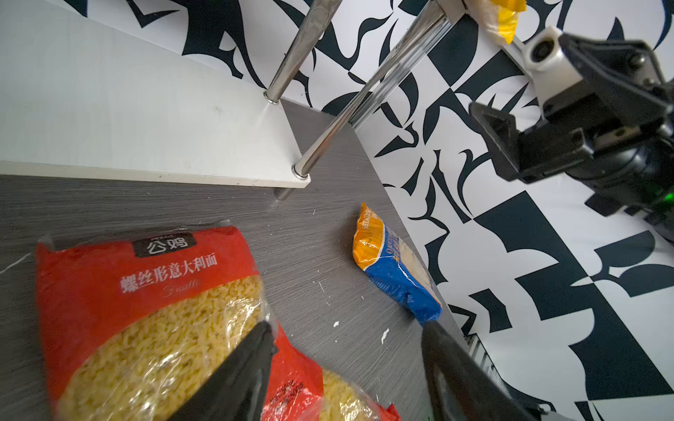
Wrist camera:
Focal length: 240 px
Are the camera and the point at (244, 189) less than 210 millimetres apart? Return a boolean. Answer: False
Check which of the point at (350, 374) and the point at (588, 110) is farther from the camera. Answer: The point at (350, 374).
Quick check: how far is the point at (73, 181) from the point at (350, 374)? Answer: Approximately 397 millimetres.
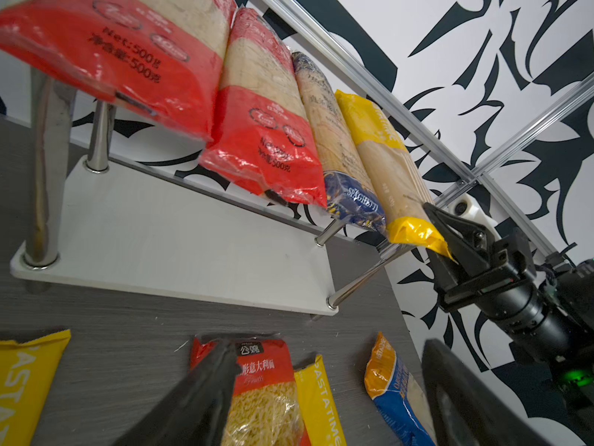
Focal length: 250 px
Are the camera and the point at (231, 106) less than 300 millimetres apart? Return a boolean. Answer: True
Check which of the point at (559, 91) and the point at (56, 161) is farther from the camera. Answer: The point at (559, 91).
Quick check: how far is the point at (494, 410) from the point at (56, 161)? Answer: Approximately 321 millimetres.
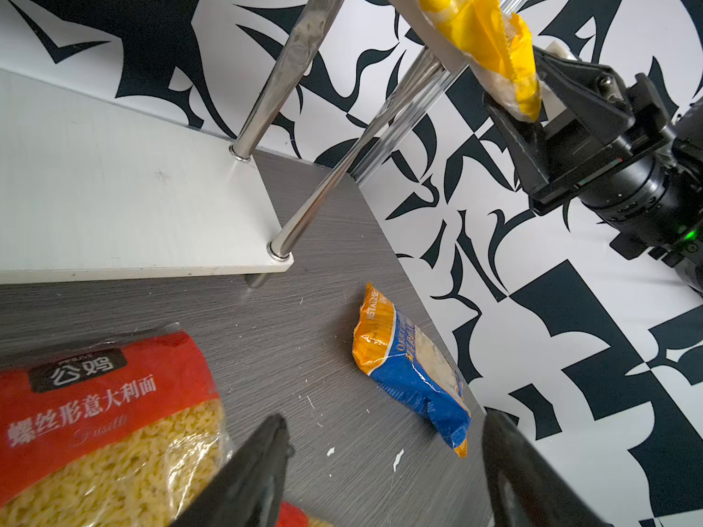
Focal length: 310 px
Are the camera and the point at (471, 306) less than 1000 millimetres apart? Return a boolean. Answer: True
Check which of the point at (178, 402) and the point at (215, 95) is farther from the camera. Answer: The point at (215, 95).
Quick check: how far is the point at (471, 430) from the point at (491, 224)? Answer: Approximately 404 millimetres.
